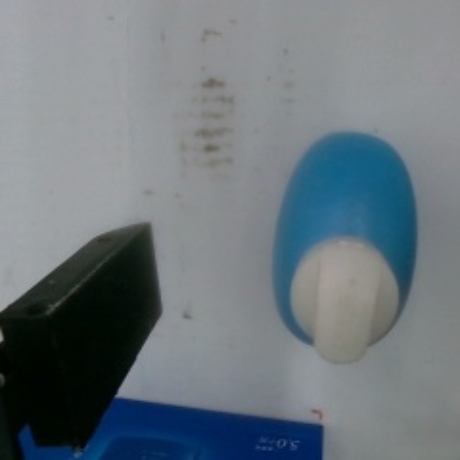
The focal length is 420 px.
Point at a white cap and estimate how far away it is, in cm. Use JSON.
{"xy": [345, 296], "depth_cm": 12.0}
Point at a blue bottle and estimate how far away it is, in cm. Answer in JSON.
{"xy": [345, 246], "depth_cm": 12.7}
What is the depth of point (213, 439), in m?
0.325
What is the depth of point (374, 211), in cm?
14.0
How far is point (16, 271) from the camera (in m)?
0.342
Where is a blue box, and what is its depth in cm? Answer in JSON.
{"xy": [148, 430], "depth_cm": 32.8}
